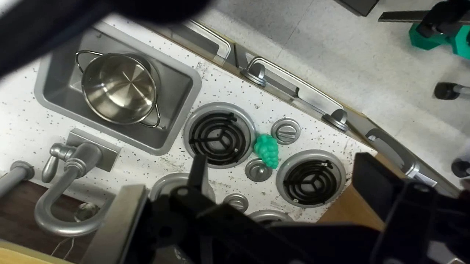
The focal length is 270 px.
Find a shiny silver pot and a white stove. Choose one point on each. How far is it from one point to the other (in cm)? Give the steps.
Shiny silver pot: pixel (119, 88), depth: about 50.1 cm
White stove: pixel (224, 181), depth: about 55.2 cm
Gap across the image: about 26.6 cm
Depth gap = 55.2 - 50.1 = 5.1 cm
Straight-line distance = sqrt(gap across the image^2 + depth gap^2) = sqrt(26.6^2 + 5.1^2) = 27.1 cm
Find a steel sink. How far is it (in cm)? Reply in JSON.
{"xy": [176, 91], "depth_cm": 48.6}
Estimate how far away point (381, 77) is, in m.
1.061
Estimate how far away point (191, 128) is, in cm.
49.3
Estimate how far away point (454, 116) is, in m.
1.124
